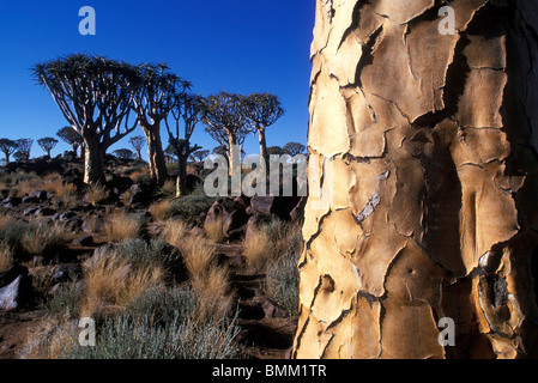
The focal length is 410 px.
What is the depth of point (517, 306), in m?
1.080
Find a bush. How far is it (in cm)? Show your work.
Position in the image: (145, 332)
Edges: (30, 341), (236, 327)
Apparent size = sqrt((236 - 30)^2 + (341 - 327)^2) = 206 px
Physical size ≈ 109.9 cm
Depth = focal length * physical size / apparent size = 410 * 109.9 / 206 = 218.7 cm
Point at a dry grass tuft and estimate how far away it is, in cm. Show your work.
Position in the image: (116, 284)
Edges: (85, 296), (161, 267)
Apparent size = sqrt((161 - 85)^2 + (296 - 267)^2) = 81 px
Physical size ≈ 60.8 cm
Depth = focal length * physical size / apparent size = 410 * 60.8 / 81 = 307.8 cm
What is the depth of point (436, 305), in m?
1.099
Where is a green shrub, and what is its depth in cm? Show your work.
Position in the image: (284, 283)
Edges: (283, 256), (288, 314)
Apparent size = sqrt((288 - 283)^2 + (314 - 256)^2) = 58 px
Physical size ≈ 45.0 cm
Depth = focal length * physical size / apparent size = 410 * 45.0 / 58 = 318.1 cm
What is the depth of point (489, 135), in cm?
108.6
